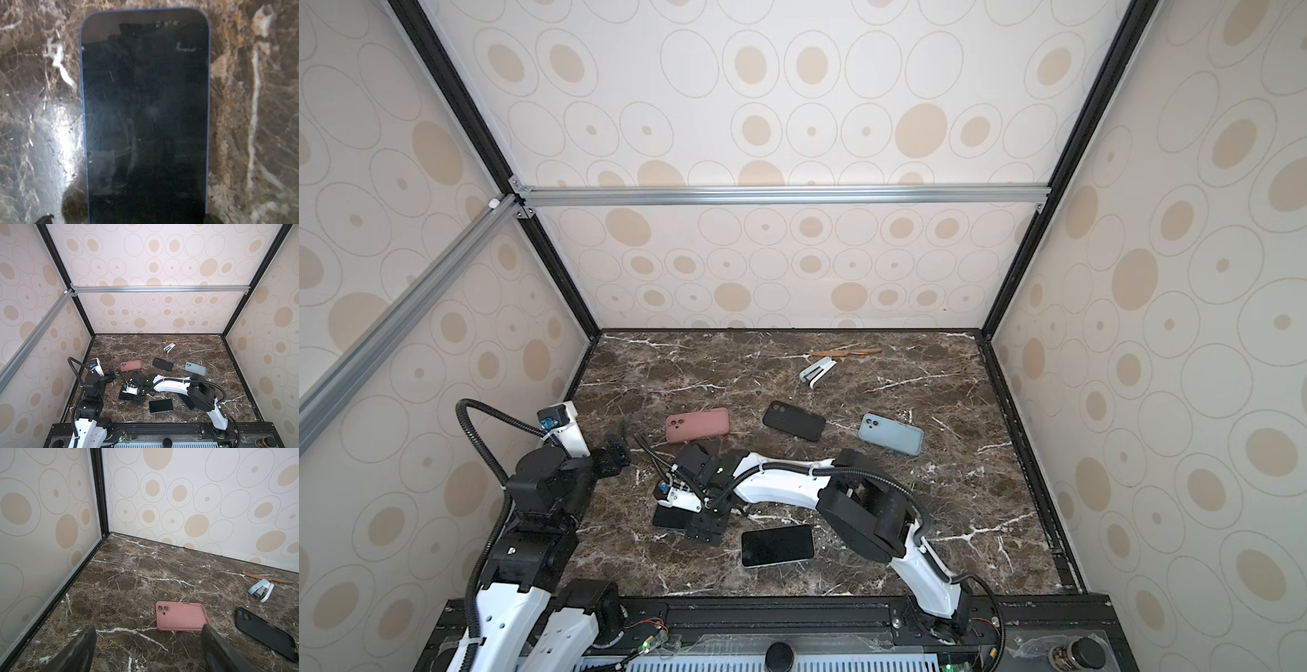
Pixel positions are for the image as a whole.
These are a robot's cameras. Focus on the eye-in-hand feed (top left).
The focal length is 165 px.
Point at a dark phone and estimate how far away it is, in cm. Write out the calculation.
Pixel: (146, 136)
Edge pixels: (84, 146), (208, 141)
Size in pixels = sqrt((208 - 84)^2 + (146 - 141)^2) = 124 px
Physical size: about 7.7 cm
Distance from the camera = focal length * physical size / size in pixels = 165 * 7.7 / 124 = 10.2 cm
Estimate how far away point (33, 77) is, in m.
0.102
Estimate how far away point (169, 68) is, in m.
0.100
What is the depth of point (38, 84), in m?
0.102
